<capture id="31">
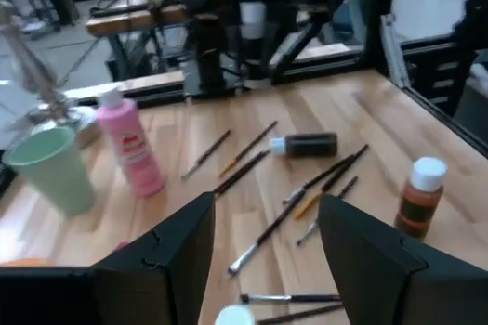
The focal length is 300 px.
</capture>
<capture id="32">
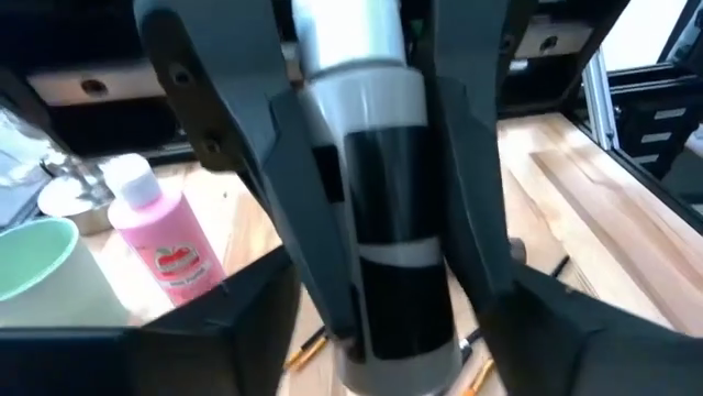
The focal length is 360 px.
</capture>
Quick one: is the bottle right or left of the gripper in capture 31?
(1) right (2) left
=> (2) left
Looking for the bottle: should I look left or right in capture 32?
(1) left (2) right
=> (1) left
